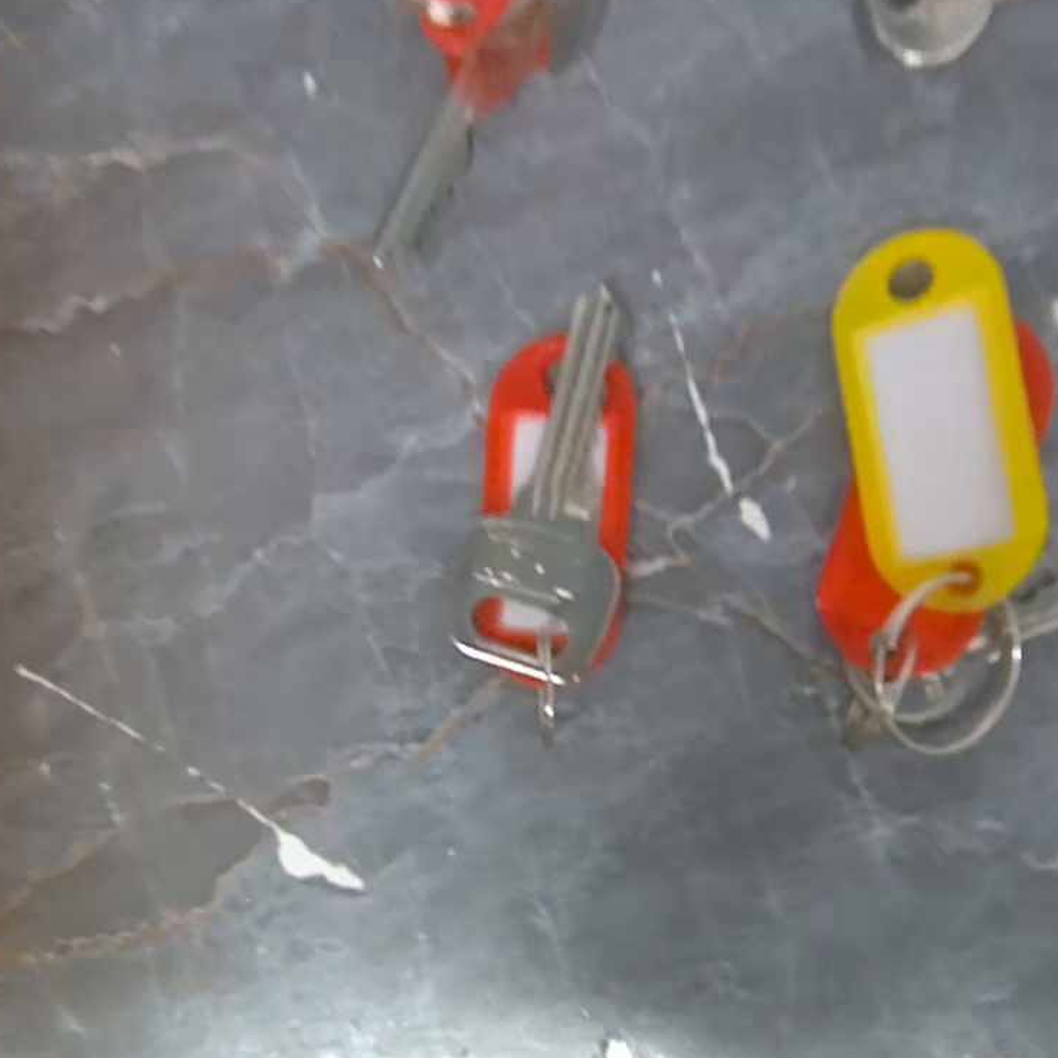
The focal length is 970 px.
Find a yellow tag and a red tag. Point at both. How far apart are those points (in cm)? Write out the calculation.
Yellow tag: at (926, 333), depth ≈ 13.1 cm
Red tag: at (523, 380), depth ≈ 14.5 cm
Offset in the image plane ≈ 5.5 cm
Depth offset = 14.5 − 13.1 = 1.4 cm
Total distance = √(offset in the image plane² + depth offset²) = √(5.5² + 1.4²) = 5.7 cm
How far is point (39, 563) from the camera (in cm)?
16.1
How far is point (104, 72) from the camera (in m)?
0.16
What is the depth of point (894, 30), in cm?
13.5
